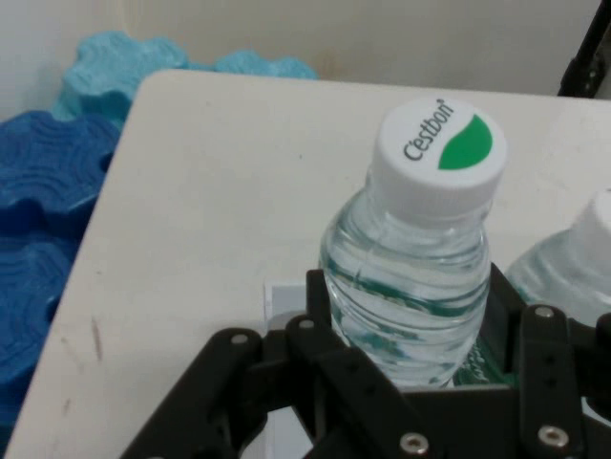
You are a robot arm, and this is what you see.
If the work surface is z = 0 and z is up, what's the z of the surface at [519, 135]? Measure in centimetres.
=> 0.0 centimeters
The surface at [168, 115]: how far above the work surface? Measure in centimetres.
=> 0.0 centimeters
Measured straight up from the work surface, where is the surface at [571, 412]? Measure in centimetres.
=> 25.3 centimeters
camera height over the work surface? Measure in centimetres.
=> 35.2 centimeters
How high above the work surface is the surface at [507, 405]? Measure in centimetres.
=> 24.4 centimeters
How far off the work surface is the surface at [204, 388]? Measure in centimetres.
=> 23.4 centimeters
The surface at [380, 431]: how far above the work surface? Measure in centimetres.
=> 25.6 centimeters
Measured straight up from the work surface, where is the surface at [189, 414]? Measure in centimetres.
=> 23.9 centimeters
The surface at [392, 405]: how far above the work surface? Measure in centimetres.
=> 25.2 centimeters
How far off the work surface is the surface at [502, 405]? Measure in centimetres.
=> 24.4 centimeters
